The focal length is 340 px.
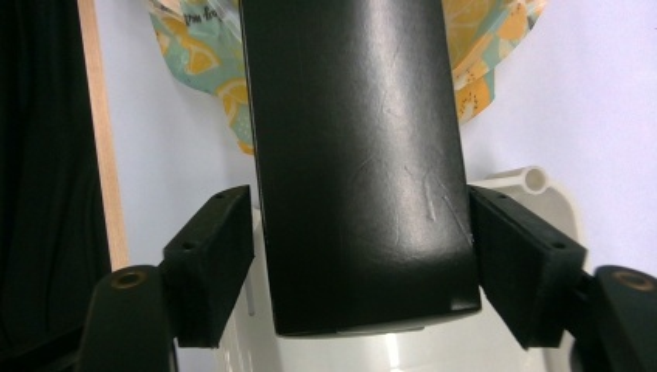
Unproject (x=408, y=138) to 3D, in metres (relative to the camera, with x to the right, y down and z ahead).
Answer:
(0.020, -0.012, 0.081)

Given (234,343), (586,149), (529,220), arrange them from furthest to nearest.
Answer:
(586,149) → (234,343) → (529,220)

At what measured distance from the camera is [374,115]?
0.081 metres

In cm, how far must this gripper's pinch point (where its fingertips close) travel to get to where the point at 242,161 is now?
11.5

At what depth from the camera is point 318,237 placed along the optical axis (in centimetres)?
8.0

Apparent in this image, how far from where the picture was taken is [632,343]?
4.9 centimetres

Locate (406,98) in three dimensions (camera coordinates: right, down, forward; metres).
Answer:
(0.019, -0.022, 0.082)

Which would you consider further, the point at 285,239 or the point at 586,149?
the point at 586,149

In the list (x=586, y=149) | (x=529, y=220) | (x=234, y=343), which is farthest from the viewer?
(x=586, y=149)

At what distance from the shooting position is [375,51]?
0.268 feet

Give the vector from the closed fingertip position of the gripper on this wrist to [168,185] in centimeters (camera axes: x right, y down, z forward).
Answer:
(-10.5, -0.9, 9.0)

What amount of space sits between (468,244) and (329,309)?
3.7 centimetres

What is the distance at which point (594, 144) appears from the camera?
0.231m

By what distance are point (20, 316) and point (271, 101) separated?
0.888ft

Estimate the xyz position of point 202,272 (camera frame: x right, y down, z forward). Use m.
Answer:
(-0.025, 0.017, 0.068)

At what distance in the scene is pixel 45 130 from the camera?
0.821ft

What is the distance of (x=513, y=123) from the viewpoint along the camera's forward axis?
22.6 centimetres

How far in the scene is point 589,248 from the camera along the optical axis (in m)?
0.226

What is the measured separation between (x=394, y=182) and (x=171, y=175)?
0.165m

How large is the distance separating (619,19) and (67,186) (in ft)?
1.373

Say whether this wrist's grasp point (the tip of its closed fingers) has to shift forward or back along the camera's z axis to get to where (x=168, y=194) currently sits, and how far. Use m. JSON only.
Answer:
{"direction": "forward", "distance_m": 0.090}

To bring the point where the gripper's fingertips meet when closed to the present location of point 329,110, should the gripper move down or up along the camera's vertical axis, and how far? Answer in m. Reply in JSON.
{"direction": "up", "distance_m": 0.027}

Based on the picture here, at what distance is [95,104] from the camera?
20.4 cm

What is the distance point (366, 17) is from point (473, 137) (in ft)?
0.547

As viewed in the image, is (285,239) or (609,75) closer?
(285,239)

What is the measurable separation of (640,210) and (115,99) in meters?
0.355

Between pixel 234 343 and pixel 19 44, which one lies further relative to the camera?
pixel 19 44
